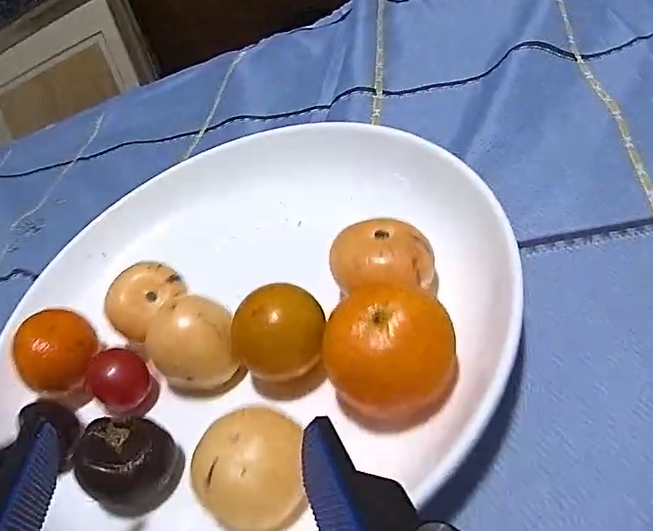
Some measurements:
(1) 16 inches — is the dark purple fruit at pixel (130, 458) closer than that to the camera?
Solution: Yes
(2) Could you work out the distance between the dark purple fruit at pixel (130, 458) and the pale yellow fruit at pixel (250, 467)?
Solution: 2.2 inches
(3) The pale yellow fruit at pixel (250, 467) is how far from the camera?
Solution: 6.3 inches
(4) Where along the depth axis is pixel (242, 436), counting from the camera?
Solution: 6.6 inches
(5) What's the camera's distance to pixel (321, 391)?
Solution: 8.4 inches
